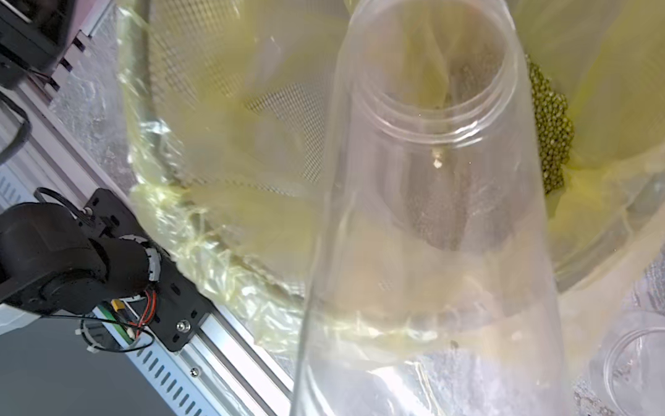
Q1. Work out whether pixel 77,198 or pixel 282,120 is the more distant one. Reply in plain English.
A1. Pixel 77,198 lies farther out.

Q2. What is the direct line distance between pixel 77,198 and pixel 221,167? Reply in plain English.
A2. My estimate is 46.1 centimetres.

Q3. Which one's further back, pixel 270,358 or pixel 221,167? Reply in plain English.
A3. Pixel 270,358, it's more distant.

Q4. Taking pixel 589,250 as the closer one, how much farther is pixel 144,369? Reply in plain English.
A4. by 40.5 centimetres

Q5. Depth estimate for pixel 614,76, please. Reply in plain English.
A5. Maybe 21.1 centimetres.

